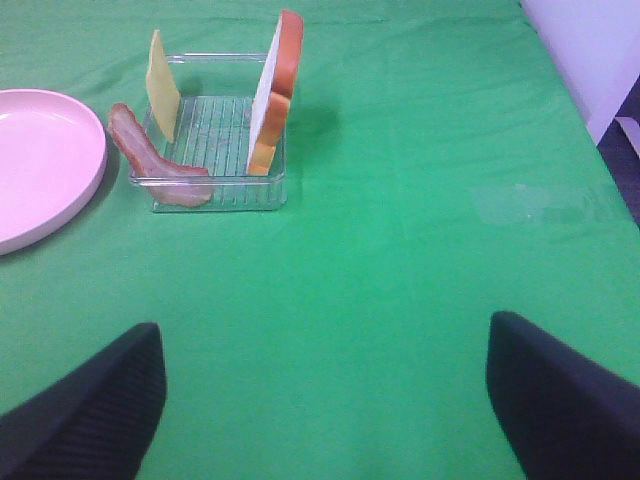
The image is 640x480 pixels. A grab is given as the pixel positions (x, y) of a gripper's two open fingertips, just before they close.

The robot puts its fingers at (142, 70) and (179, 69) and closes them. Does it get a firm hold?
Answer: Yes

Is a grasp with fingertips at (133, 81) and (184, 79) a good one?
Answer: Yes

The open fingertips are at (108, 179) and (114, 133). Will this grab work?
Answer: No

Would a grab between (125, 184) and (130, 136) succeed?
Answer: No

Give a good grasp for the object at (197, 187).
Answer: [[192, 163], [195, 211]]

